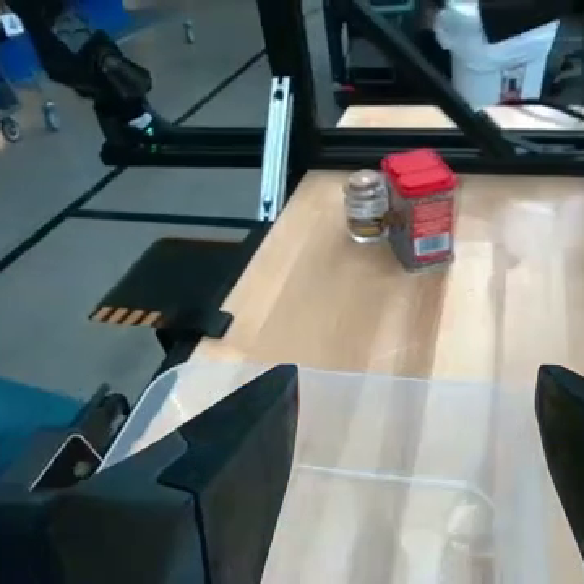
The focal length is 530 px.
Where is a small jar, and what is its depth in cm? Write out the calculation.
Position in the image: (367, 203)
Edges: (366, 171), (366, 242)
Size in the image = 242 - 171 = 71 px
Actual size ≈ 6.5 cm
Depth = focal length · actual size / size in the image = 530 · 6.5 / 71 = 48.5 cm
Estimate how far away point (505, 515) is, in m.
0.29
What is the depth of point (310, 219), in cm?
53.7
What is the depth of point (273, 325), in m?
0.42
